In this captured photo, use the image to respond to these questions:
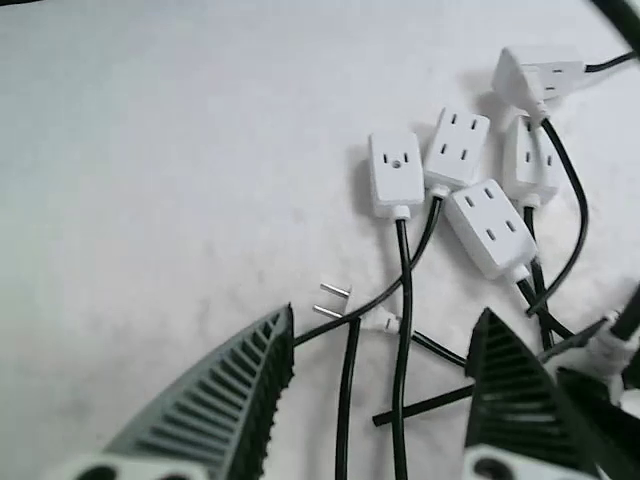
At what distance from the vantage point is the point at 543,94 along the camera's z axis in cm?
26.0

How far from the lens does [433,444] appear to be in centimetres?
20.0

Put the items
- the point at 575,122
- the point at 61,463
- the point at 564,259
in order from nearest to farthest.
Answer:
the point at 61,463, the point at 564,259, the point at 575,122

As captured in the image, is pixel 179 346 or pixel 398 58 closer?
pixel 179 346

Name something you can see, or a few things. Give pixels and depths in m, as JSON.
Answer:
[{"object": "white bench", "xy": [150, 150], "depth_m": 0.258}, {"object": "small white two-prong plug", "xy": [375, 319], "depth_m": 0.218}]

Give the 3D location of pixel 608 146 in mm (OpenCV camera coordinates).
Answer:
(164, -49, 251)

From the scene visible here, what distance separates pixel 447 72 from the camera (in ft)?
0.887

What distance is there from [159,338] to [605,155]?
9.97 inches

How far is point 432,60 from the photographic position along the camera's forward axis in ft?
0.898

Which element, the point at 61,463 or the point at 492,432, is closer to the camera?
the point at 492,432

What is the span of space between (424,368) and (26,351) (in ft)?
0.624

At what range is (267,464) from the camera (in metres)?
0.197

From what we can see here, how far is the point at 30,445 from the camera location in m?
0.204

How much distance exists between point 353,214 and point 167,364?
118mm

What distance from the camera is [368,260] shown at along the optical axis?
23.0 cm

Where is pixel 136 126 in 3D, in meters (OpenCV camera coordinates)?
(-0.100, -0.062, 0.264)

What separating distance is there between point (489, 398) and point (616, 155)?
8.74 inches

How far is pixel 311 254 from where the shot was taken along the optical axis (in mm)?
233
